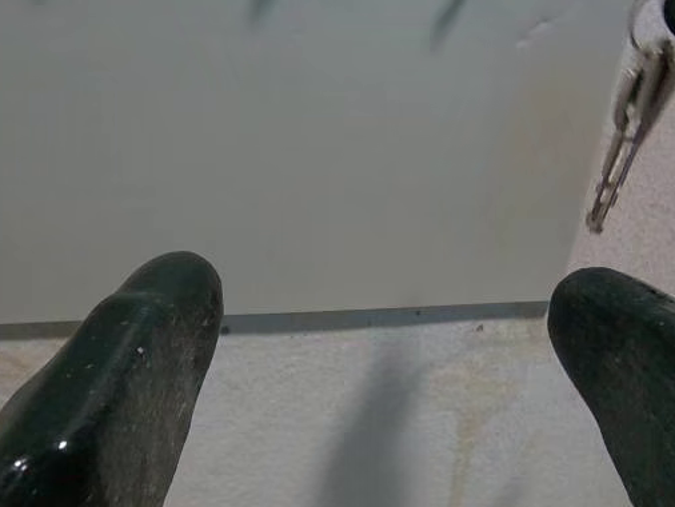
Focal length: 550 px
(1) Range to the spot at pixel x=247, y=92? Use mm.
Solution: 181
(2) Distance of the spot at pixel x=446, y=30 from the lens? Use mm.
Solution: 188
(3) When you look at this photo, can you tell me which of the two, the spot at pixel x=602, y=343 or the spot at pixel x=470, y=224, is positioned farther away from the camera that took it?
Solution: spot at pixel x=470, y=224
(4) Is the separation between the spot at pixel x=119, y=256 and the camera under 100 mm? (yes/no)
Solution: no
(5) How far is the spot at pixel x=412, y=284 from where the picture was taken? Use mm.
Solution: 230
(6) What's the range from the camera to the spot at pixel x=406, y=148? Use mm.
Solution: 203
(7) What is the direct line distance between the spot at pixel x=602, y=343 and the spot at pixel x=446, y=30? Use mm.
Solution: 141
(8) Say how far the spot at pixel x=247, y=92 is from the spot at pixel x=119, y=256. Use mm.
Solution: 74
